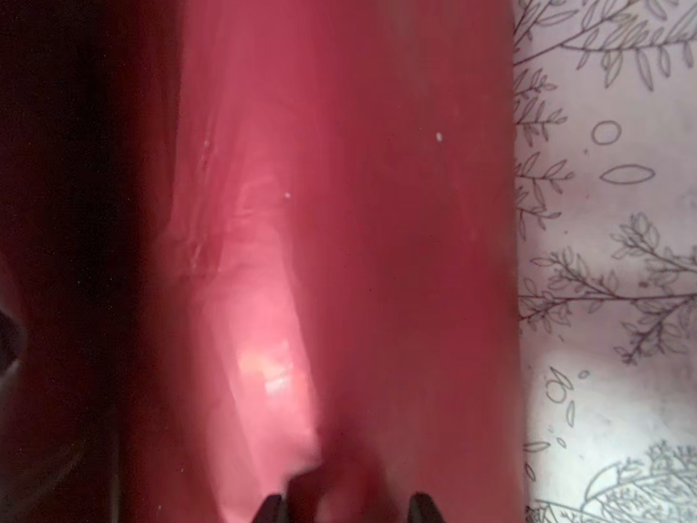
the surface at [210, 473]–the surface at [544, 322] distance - 10.0 centimeters
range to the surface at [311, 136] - 8.4 centimeters
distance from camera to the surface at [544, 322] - 12.6 centimeters
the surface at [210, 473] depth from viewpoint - 11.2 centimeters
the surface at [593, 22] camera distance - 11.2 centimeters
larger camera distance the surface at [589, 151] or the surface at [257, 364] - the surface at [589, 151]
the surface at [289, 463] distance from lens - 9.0 centimeters
